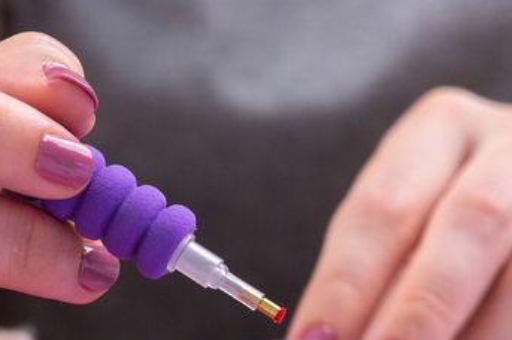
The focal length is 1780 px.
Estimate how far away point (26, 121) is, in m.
0.34
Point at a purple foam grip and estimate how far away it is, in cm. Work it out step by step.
Pixel: (127, 216)
Opposite edges: (47, 200), (178, 246)
Size in the image = sqrt((178 - 47)^2 + (246 - 200)^2) = 139 px
True size ≈ 2.7 cm
Depth = focal length * true size / size in the image = 1780 * 2.7 / 139 = 34.6 cm
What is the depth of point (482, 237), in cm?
44.7
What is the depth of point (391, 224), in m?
0.46
